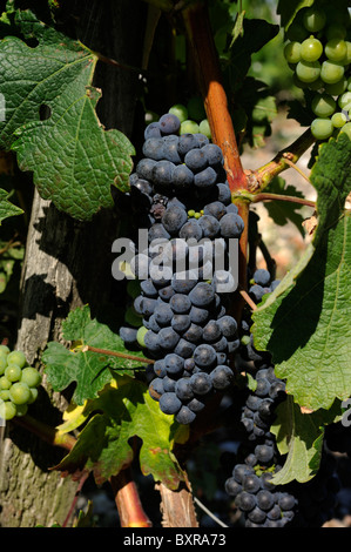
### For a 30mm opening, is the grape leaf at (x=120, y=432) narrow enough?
No

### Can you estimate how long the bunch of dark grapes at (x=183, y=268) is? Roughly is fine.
Roughly 178mm.

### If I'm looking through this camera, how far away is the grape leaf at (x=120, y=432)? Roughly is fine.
Estimated at 577mm.

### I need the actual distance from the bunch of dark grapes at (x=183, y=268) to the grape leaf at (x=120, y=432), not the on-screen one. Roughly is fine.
About 148mm apart.

